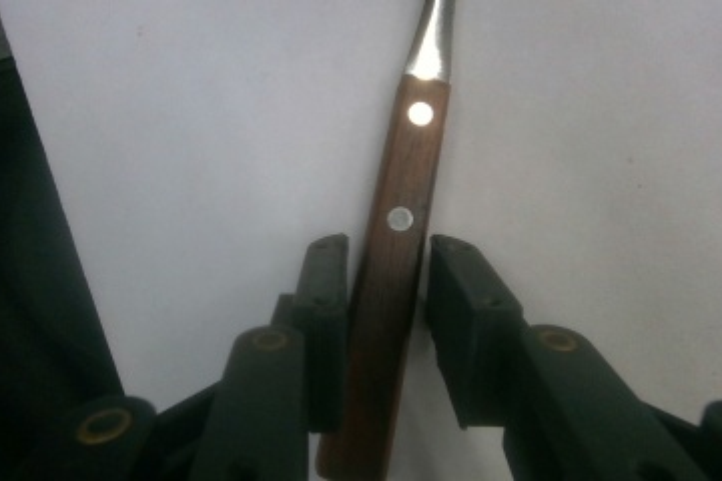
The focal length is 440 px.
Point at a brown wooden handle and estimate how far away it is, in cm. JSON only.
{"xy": [355, 447], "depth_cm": 8.0}
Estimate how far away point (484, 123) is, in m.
0.117
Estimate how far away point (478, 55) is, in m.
0.119
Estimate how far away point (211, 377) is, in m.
0.109
